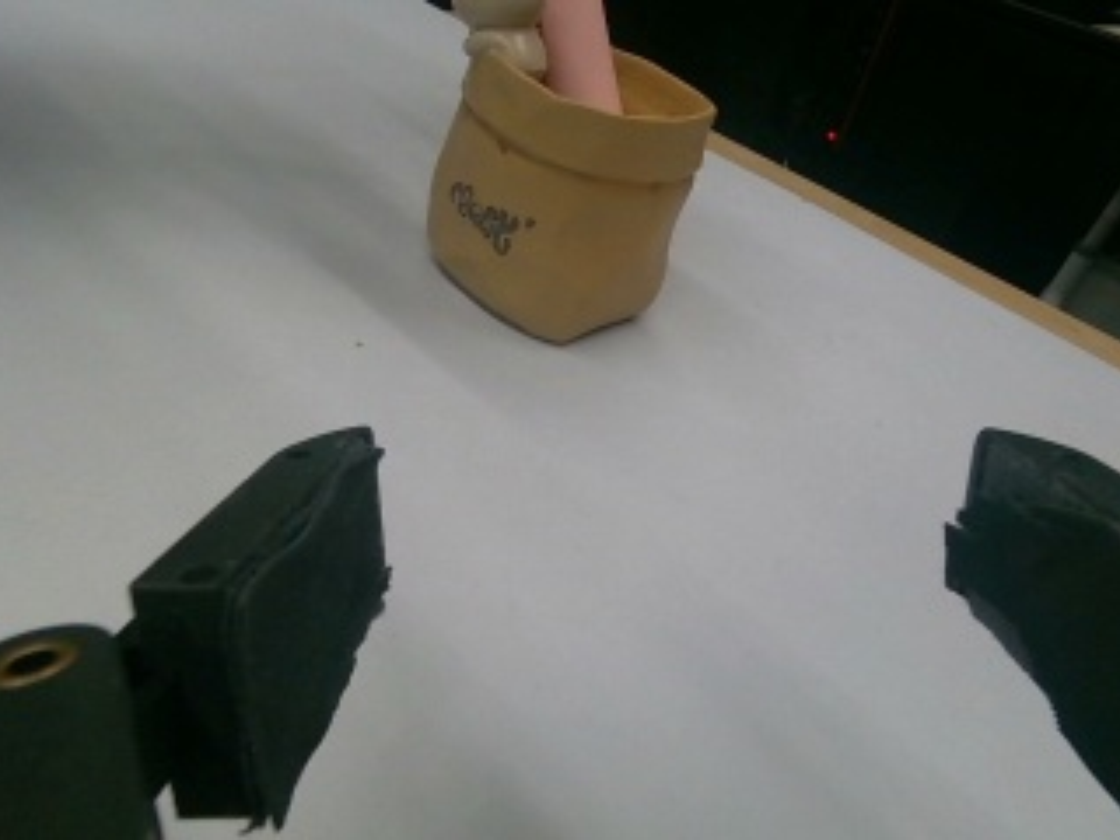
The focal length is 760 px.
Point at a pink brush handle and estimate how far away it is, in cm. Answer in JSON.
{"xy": [575, 40], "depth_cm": 23.1}
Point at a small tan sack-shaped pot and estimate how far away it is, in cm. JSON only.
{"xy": [561, 183], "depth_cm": 21.8}
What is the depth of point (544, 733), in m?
0.144
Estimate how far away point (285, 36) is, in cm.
43.2
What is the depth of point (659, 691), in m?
0.158
